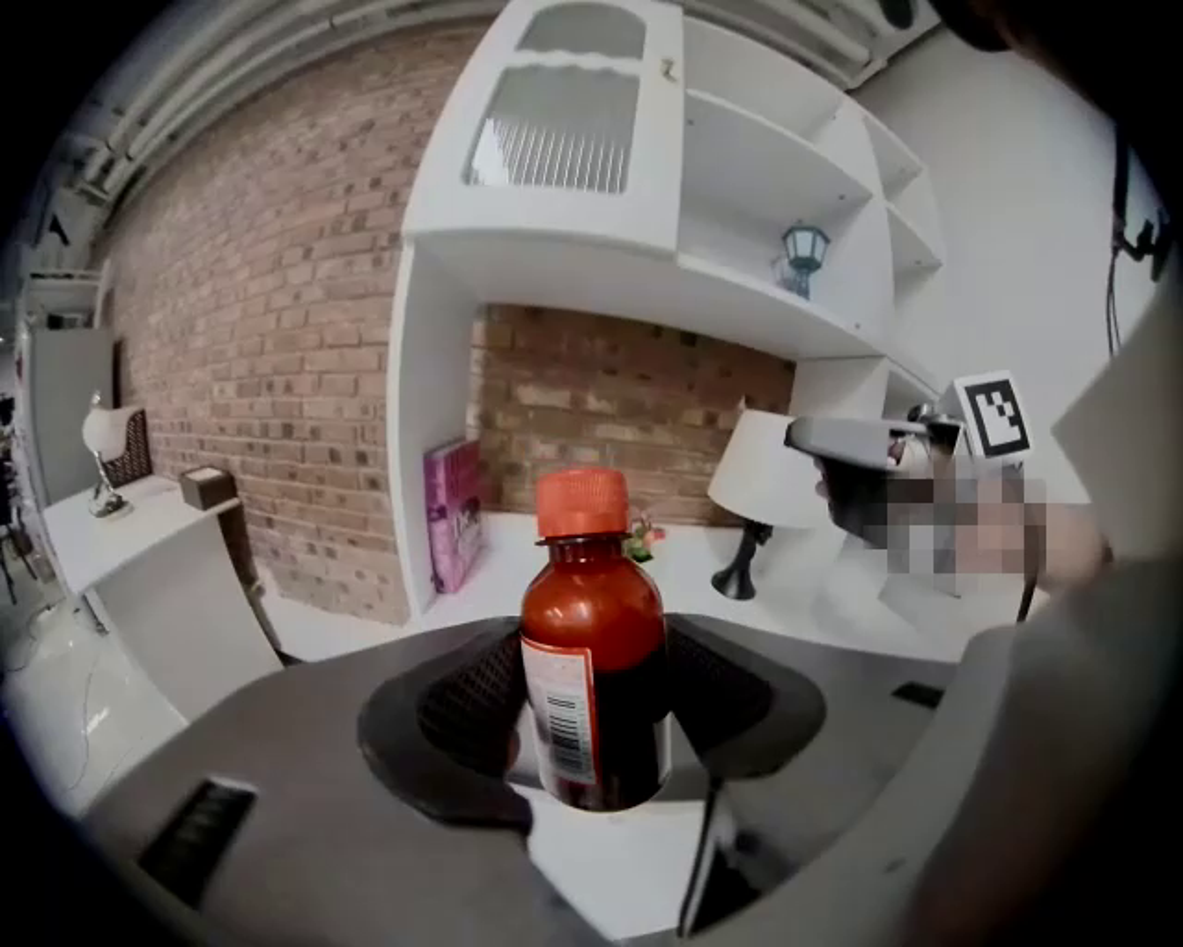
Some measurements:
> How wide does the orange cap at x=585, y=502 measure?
about 2 cm
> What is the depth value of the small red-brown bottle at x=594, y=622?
about 7 cm
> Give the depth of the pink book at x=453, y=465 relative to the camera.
about 40 cm
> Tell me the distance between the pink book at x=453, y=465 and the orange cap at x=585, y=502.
about 38 cm
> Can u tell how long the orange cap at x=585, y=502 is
about 3 cm
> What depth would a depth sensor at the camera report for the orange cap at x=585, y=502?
about 8 cm
